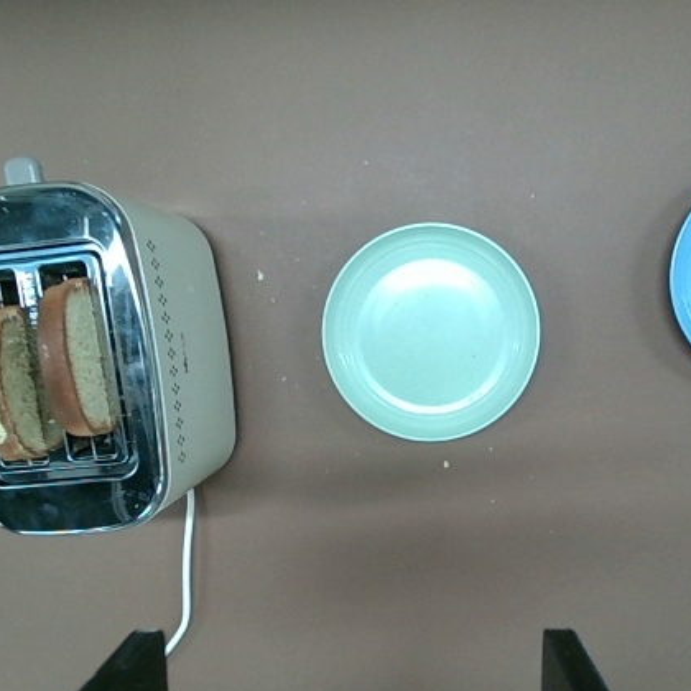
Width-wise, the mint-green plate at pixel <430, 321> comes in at 19.7 centimeters.
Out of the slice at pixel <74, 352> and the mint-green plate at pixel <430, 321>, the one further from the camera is the mint-green plate.
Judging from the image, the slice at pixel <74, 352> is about 9.9 centimeters long.
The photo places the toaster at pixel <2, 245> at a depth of 43.5 centimeters.
